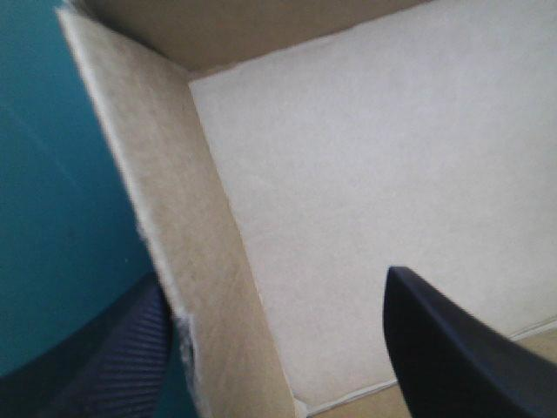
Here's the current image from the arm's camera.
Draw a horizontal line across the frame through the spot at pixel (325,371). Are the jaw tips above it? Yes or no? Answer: Yes.
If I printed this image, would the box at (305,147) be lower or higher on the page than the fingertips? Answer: Higher.
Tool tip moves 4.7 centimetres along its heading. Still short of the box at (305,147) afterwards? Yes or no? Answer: Yes.
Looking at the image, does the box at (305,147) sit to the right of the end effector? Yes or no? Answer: Yes.
